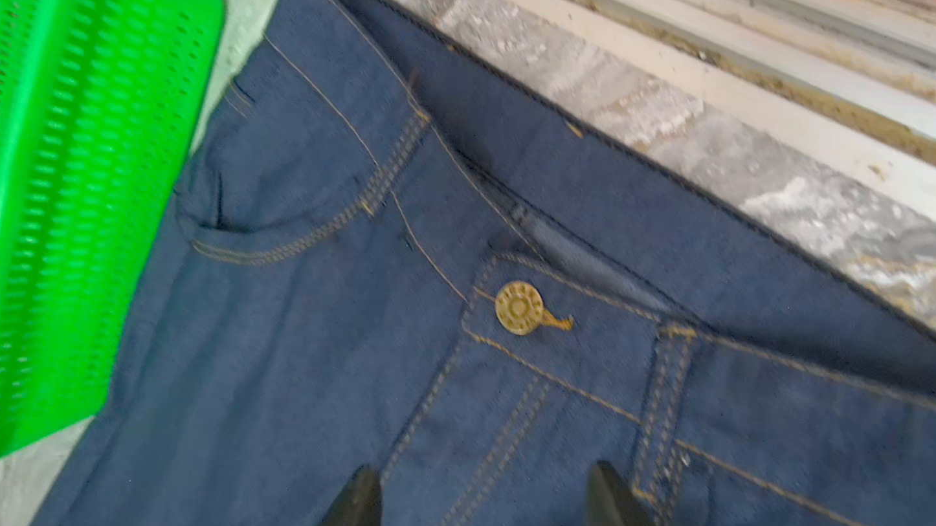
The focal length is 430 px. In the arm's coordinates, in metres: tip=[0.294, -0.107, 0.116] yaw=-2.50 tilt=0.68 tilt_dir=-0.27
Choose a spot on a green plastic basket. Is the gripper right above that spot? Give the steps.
Green plastic basket: pixel (57, 14)
Where the gripper would land: (577, 382)
Gap right in the picture ~ -0.204 m
Gap up in the picture ~ 0.150 m
Picture right, in the arm's axes = (cos(yaw), sin(yaw)) = (cos(-2.50), sin(-2.50)) = (-0.801, -0.598)
Picture up, in the arm's axes = (-sin(yaw), cos(yaw)) = (0.598, -0.801)
Move = gap right * picture right + gap up * picture up = -0.204 * (-0.801, -0.598) + 0.150 * (0.598, -0.801) = (0.253, 0.002) m
Goal = tip + move = (0.294, -0.107) + (0.253, 0.002) = (0.547, -0.105) m
Length of the move = sqrt(0.253**2 + 0.002**2) = 0.253 m
Lined up (within 0.02 m)? 0.253 >= 0.02, so no
